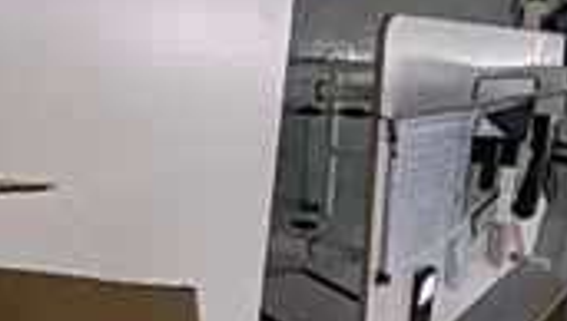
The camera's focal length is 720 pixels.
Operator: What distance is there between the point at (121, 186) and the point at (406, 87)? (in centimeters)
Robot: 74.2
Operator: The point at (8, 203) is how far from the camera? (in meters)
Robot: 0.352
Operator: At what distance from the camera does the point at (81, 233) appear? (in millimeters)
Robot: 398
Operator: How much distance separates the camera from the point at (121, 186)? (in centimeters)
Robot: 42.2
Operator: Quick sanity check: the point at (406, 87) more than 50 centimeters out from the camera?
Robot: yes
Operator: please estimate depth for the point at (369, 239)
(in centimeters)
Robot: 106.4
